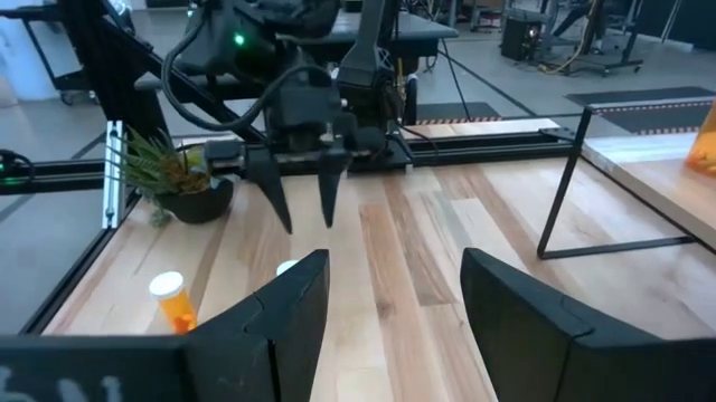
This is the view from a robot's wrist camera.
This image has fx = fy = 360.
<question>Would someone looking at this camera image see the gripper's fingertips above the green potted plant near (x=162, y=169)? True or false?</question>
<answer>False</answer>
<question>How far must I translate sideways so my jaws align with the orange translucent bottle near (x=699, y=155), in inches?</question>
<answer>Right: 10.0 inches</answer>
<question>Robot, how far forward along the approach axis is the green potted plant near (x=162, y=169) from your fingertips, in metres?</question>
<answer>0.306 metres</answer>
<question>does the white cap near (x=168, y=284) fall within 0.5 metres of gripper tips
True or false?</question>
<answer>True</answer>
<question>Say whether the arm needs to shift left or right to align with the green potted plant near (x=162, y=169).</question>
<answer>Left</answer>
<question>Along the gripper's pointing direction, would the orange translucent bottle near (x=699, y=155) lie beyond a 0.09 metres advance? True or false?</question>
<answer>True</answer>
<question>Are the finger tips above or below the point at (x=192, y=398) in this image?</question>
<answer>Above</answer>
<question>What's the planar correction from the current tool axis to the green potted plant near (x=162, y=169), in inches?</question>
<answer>Left: 9.6 inches; down: 2.1 inches</answer>
